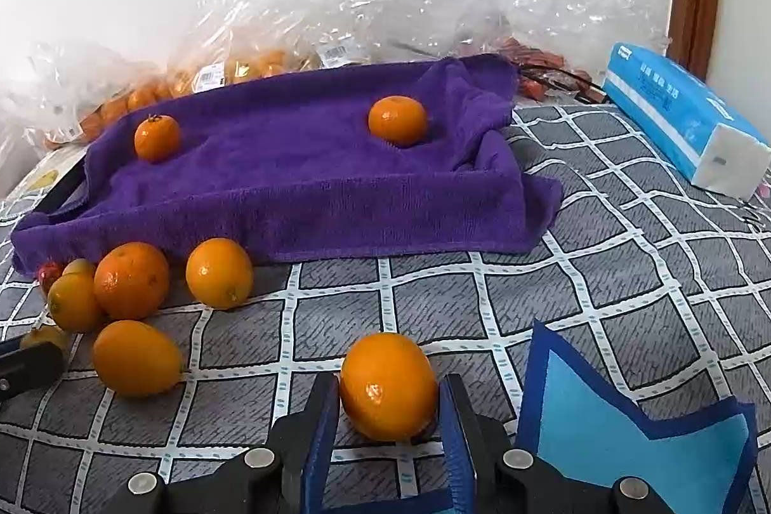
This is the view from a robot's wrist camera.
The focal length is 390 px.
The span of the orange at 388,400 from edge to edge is 0.028 m.
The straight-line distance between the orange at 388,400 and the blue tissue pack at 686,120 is 0.271 m.
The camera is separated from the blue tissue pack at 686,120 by 0.196 m.
